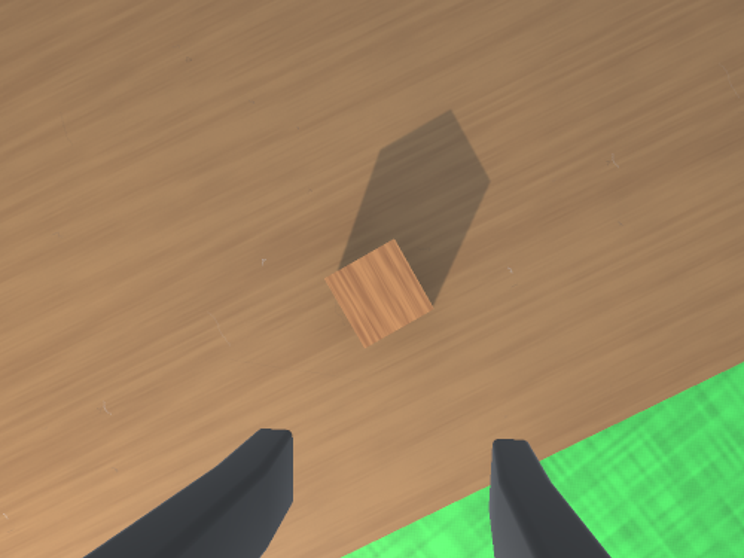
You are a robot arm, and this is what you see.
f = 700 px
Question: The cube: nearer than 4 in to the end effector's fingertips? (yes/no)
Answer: no

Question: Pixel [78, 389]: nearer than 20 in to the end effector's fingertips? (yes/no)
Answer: yes

